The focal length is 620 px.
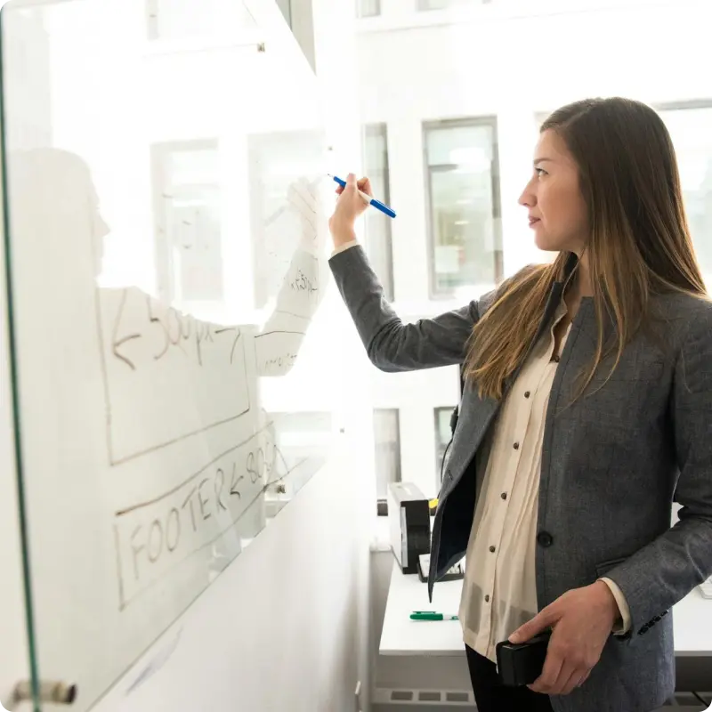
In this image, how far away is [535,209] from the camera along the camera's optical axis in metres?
1.04

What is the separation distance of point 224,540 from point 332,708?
2.97 ft

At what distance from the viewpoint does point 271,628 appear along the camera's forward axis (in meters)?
0.93

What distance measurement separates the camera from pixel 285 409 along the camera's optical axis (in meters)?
0.95

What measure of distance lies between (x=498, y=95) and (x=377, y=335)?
4.23 feet

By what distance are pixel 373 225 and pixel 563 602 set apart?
5.10ft

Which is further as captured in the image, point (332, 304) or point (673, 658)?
point (332, 304)

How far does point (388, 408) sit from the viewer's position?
2207 mm

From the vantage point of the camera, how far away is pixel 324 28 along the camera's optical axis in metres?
1.53

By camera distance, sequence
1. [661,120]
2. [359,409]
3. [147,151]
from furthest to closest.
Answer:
[359,409]
[661,120]
[147,151]

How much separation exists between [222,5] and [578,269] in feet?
2.25

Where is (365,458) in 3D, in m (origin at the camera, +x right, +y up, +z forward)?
(0.03, -0.34, 2.06)

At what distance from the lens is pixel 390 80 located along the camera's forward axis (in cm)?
210

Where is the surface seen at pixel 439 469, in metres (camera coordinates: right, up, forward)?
(0.30, -0.41, 2.22)

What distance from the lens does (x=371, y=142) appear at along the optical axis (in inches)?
84.6

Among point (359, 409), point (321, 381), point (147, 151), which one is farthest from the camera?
point (359, 409)

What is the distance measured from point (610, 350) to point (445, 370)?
1216 mm

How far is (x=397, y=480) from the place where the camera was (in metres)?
2.25

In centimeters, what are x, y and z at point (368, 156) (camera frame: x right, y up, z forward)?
(4, 69, 215)

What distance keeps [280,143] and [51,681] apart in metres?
0.78

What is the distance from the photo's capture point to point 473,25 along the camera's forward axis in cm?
205

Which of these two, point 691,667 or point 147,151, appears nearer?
point 147,151

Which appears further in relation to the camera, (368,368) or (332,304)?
(368,368)
